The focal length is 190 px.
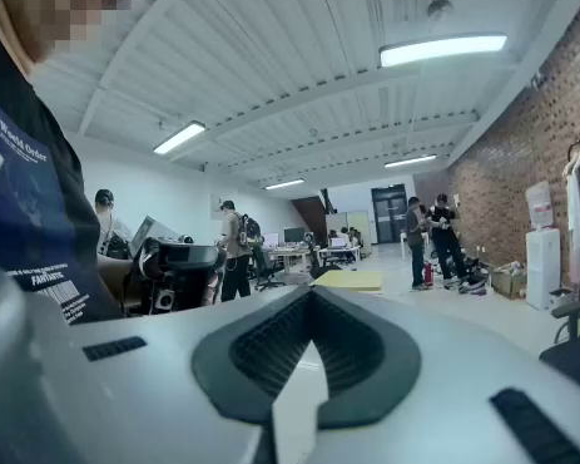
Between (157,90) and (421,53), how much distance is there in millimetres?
2937

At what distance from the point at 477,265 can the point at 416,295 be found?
183.0 centimetres

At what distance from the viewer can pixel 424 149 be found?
3.823 meters

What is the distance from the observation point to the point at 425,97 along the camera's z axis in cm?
190.9

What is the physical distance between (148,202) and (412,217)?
4743 millimetres

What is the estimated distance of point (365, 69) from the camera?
1.562 meters

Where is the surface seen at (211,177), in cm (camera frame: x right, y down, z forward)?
(-192.8, -125.4, 430.4)

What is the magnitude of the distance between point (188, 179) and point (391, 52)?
4249mm

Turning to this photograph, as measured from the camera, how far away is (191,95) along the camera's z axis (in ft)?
6.368

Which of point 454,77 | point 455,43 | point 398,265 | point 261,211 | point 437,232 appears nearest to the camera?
point 455,43

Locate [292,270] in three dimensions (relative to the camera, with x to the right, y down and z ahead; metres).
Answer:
(0.067, 1.172, 5.850)

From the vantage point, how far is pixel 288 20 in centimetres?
102.2

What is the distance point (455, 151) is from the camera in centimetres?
323.9

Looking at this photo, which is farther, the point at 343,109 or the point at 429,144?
the point at 429,144

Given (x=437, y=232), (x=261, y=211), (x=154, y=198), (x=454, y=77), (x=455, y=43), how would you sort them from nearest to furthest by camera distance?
(x=455, y=43)
(x=454, y=77)
(x=437, y=232)
(x=154, y=198)
(x=261, y=211)

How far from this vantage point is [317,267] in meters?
3.515

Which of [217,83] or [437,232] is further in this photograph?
[437,232]

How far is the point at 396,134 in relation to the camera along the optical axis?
278.5 cm

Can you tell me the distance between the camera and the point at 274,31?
114.1cm

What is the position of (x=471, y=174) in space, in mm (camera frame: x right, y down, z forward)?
(3753, -1017, 2764)

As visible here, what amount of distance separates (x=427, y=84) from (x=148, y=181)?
193.32 inches

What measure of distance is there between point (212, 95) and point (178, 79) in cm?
48.8
